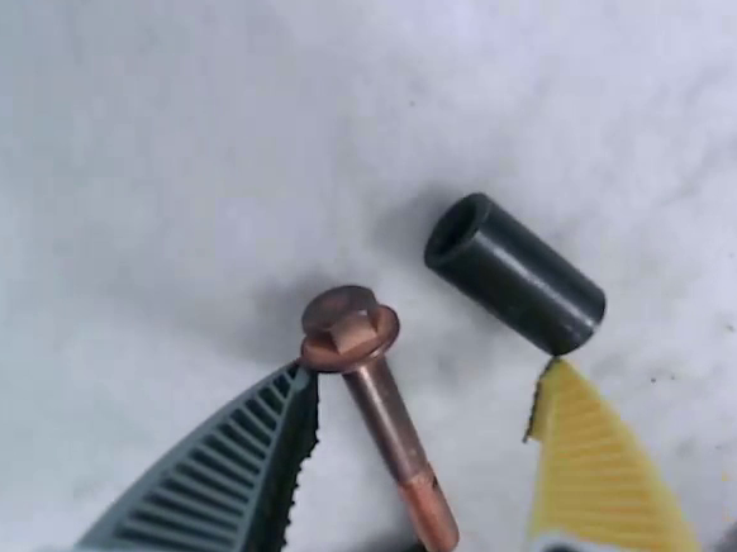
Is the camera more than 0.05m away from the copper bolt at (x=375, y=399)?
yep
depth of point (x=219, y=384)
13.2cm
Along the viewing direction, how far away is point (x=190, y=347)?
12.9cm
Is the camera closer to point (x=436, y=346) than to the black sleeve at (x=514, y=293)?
nope
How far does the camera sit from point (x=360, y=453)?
14.2cm
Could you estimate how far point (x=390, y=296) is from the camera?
13.1cm
